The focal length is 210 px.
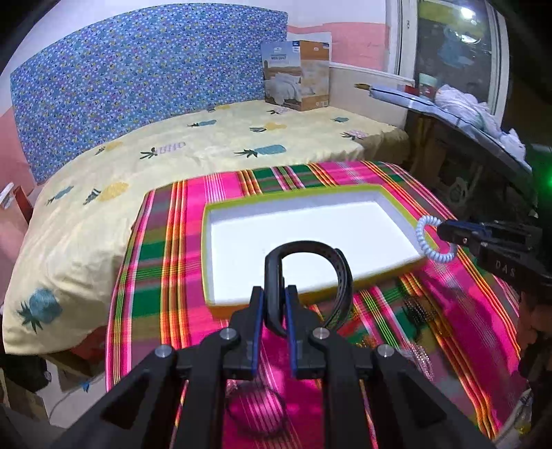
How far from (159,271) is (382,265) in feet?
0.886

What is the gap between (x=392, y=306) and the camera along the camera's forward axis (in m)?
0.196

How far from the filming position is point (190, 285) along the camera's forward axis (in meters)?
0.215

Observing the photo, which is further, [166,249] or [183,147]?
[183,147]

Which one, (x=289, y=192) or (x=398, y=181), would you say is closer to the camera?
(x=289, y=192)

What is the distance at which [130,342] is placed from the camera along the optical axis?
15.8 centimetres

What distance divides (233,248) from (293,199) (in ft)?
0.359

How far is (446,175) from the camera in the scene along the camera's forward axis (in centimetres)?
95.9

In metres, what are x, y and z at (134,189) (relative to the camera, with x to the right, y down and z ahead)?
(-0.398, -0.137, 0.503)

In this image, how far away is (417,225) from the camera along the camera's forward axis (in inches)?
6.86

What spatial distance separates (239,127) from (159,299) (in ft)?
2.945

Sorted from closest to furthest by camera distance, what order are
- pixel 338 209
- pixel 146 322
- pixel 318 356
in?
pixel 318 356 < pixel 146 322 < pixel 338 209

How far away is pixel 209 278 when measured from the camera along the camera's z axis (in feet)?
0.688

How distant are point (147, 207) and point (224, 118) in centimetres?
95.4

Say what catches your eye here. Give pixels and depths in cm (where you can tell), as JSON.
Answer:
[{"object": "yellow pineapple-print bedspread", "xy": [114, 166], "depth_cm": 64.3}, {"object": "blue dotted headboard", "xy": [138, 76]}]

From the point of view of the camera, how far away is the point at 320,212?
1.004ft

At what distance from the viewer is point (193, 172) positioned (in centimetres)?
55.2

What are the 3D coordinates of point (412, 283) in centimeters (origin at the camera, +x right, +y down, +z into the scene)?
(17.1, 5.7, 21.5)
